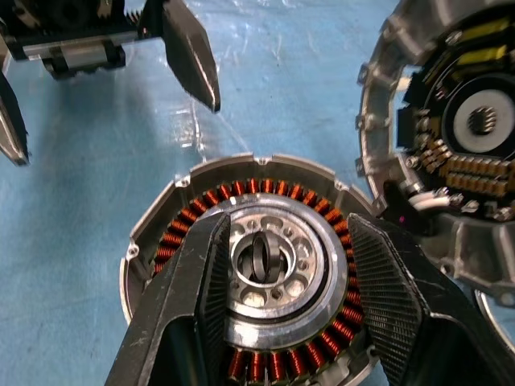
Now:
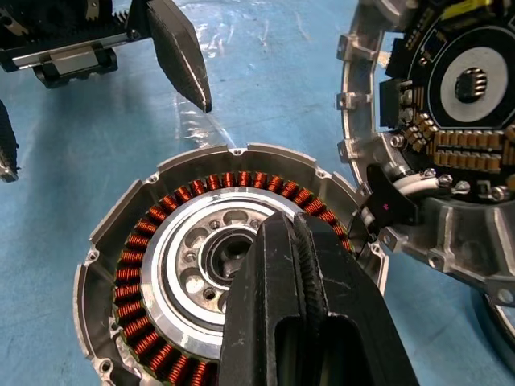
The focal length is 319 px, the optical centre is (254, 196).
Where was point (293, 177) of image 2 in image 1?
[312, 187]
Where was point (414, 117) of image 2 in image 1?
[429, 142]
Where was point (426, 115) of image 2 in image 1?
[439, 142]
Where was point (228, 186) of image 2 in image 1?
[253, 192]
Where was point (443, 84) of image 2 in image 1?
[457, 117]
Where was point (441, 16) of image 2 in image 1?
[457, 60]
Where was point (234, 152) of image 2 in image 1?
[259, 161]
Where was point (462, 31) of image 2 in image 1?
[477, 75]
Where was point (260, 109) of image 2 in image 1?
[274, 121]
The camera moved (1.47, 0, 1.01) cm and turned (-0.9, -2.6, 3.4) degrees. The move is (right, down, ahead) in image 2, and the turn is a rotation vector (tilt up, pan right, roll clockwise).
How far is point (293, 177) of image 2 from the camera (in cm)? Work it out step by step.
Match in image 1: (312, 187)
Lens distortion: small
Without the rotation = (312, 187) rotated by (0.9, 2.6, -3.4) degrees = (326, 178)
Disparity in x = 326 - 293 = 33 px
Pixels from centre = 326 - 254 = 72 px
Depth = (focal length * move right - pixels from centre * move ahead) / disparity = (319 * 1.47 - 72 * 1.01) / 33 = (468.93 - 72.72) / 33 = 396.21 / 33 = 12.0 cm
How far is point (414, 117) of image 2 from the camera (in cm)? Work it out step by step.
Match in image 1: (429, 142)
Lens distortion: small
Without the rotation = (429, 142) rotated by (0.9, 2.6, -3.4) degrees = (445, 124)
Disparity in x = 445 - 414 = 31 px
Pixels from centre = 445 - 254 = 191 px
Depth = (focal length * move right - pixels from centre * move ahead) / disparity = (319 * 1.47 - 191 * 1.01) / 31 = (468.93 - 192.91) / 31 = 276.02 / 31 = 8.9 cm
